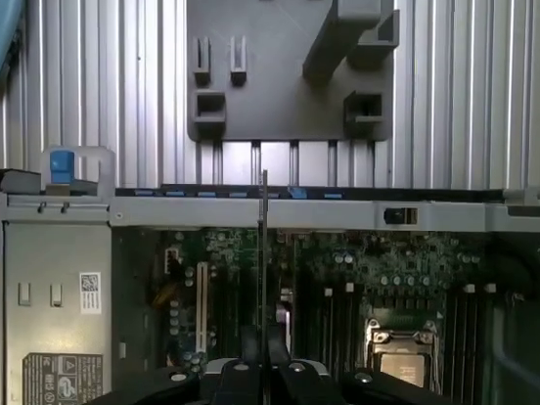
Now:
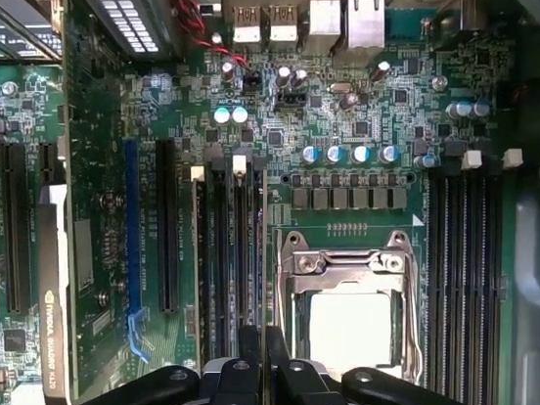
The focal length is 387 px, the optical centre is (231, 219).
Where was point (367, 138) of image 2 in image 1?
[414, 270]
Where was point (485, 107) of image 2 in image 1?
[478, 258]
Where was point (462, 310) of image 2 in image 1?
[462, 364]
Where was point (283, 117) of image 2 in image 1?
[369, 258]
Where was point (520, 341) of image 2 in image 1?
[494, 383]
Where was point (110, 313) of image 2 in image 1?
hidden
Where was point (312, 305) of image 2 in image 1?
[382, 360]
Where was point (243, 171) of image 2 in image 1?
[351, 291]
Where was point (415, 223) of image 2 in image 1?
[438, 316]
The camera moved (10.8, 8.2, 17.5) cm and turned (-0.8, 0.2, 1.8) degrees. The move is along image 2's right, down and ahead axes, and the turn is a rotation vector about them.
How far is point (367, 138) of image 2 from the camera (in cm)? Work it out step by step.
In image 1: (414, 270)
Lens distortion: small
With the camera's turn undone = (414, 270) rotated by (0.8, -0.2, -1.8) degrees = (413, 259)
Shift in y = 259 - 138 = 121 px
Pixels from centre = 259 - 219 = 40 px
Depth = (focal length × move down - pixels from centre × move ahead) / shift = (387 × 8.2 - 40 × 17.5) / 121 = (3173.4 - 700) / 121 = 2473.4 / 121 = 20.4 cm
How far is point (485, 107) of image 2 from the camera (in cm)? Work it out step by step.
In image 1: (478, 258)
Lens distortion: small
With the camera's turn undone = (478, 258) rotated by (0.8, -0.2, -1.8) degrees = (477, 245)
Shift in y = 245 - 107 = 138 px
Pixels from centre = 245 - 219 = 26 px
Depth = (focal length × move down - pixels from centre × move ahead) / shift = (387 × 8.2 - 26 × 17.5) / 138 = (3173.4 - 455) / 138 = 2718.4 / 138 = 19.7 cm
